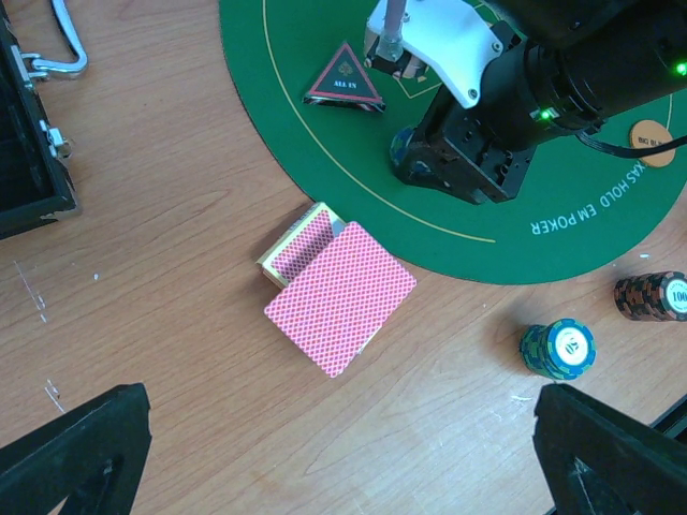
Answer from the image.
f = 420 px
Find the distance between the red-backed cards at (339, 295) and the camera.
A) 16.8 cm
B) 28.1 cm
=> B
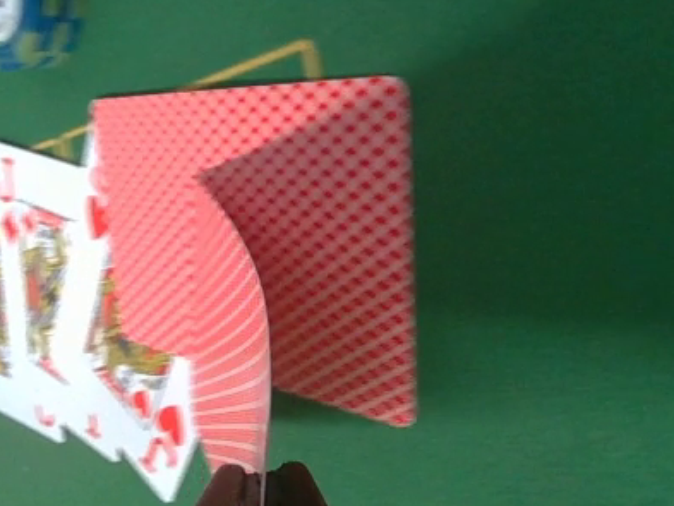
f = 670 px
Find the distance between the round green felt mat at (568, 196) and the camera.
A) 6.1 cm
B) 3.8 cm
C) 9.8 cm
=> C
